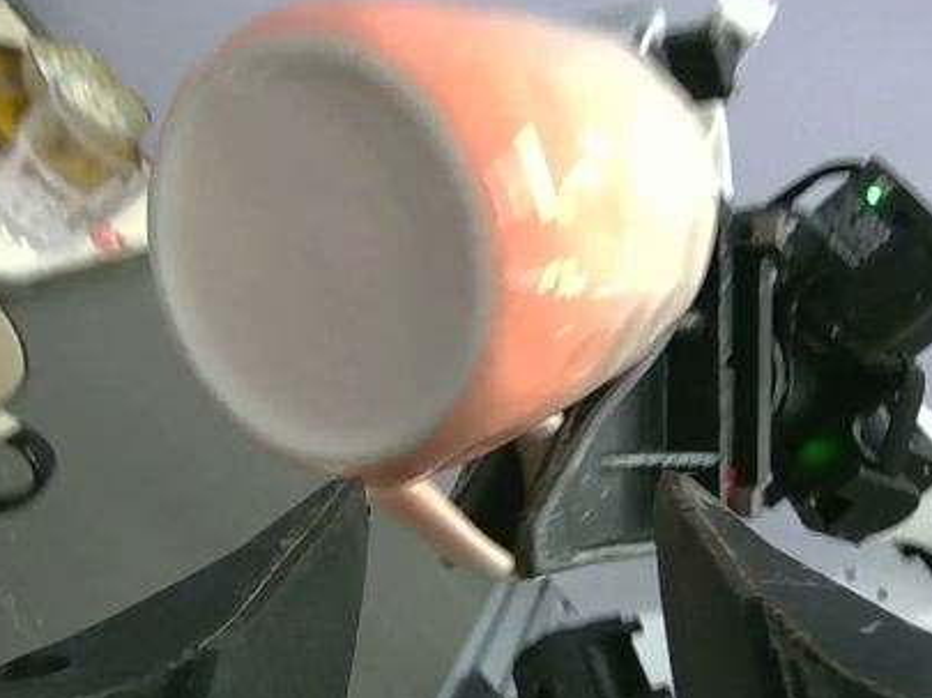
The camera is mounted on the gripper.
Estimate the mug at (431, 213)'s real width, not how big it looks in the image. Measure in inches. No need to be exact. Maybe 4 in.
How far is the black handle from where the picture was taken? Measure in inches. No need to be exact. It's roughly 15 in from the lens.
